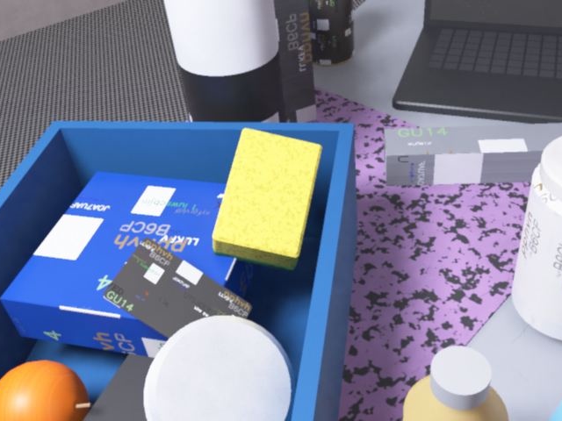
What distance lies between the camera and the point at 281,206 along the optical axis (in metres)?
0.46

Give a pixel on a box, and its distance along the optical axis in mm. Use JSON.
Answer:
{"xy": [468, 153], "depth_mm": 617}

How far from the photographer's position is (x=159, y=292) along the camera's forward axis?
0.42m

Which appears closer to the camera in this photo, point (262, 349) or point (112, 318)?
point (262, 349)

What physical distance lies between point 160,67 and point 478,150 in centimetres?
234.4

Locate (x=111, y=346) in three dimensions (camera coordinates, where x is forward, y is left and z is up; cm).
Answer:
(46.4, 11.8, -9.5)

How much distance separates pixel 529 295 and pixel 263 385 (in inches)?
8.83

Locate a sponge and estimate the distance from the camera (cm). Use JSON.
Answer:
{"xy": [267, 200], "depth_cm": 45.9}

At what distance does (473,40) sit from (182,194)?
20.05 inches

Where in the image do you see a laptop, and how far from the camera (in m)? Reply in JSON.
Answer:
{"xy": [550, 63], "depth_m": 0.786}

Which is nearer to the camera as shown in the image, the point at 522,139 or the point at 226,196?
the point at 226,196

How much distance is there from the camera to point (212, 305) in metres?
0.43

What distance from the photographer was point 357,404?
1.522ft

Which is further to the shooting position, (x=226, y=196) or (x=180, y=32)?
(x=180, y=32)

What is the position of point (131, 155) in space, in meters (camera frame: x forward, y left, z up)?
(0.571, 0.129, 0.047)

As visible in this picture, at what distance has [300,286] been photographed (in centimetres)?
55.4

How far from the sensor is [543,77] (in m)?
0.76

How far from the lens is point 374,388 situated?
18.62 inches

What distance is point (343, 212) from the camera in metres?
0.46

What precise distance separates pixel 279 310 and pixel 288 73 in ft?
0.95
